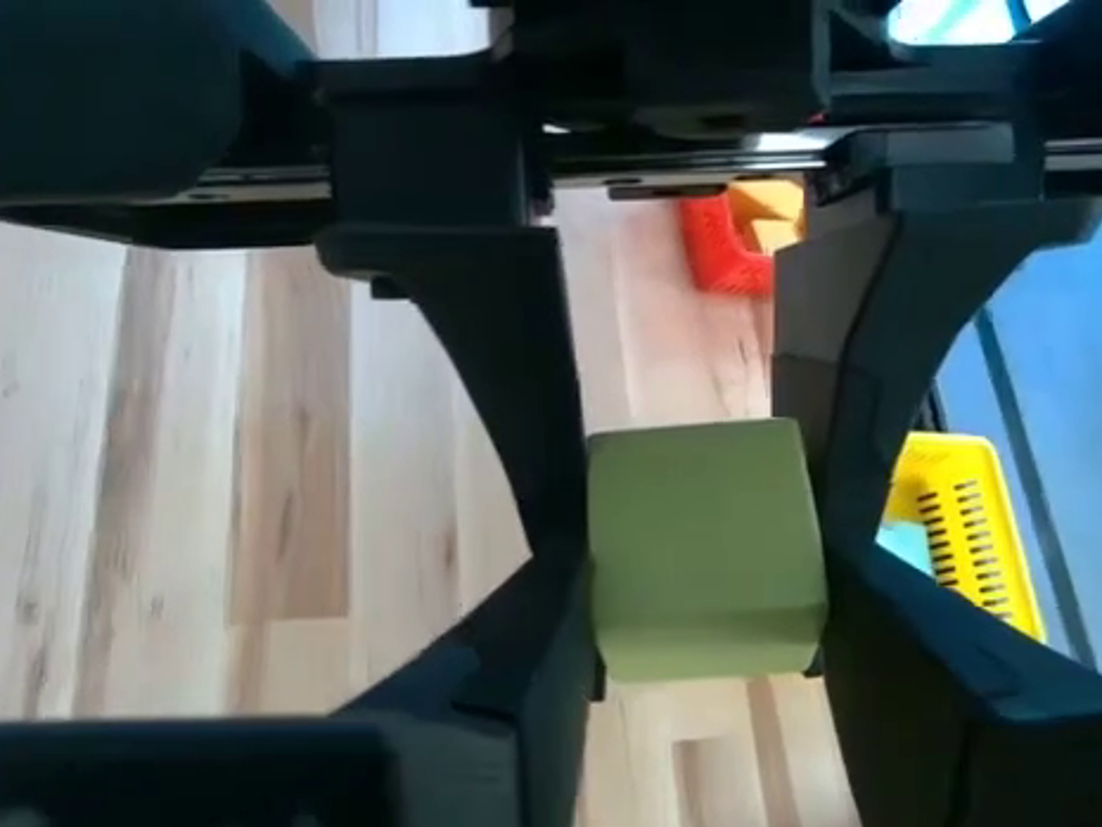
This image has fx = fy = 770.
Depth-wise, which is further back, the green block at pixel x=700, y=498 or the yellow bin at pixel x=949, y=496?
yellow bin

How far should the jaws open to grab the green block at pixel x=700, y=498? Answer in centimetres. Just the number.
2.8

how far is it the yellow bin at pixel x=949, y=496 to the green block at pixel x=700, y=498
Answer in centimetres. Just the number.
36.8

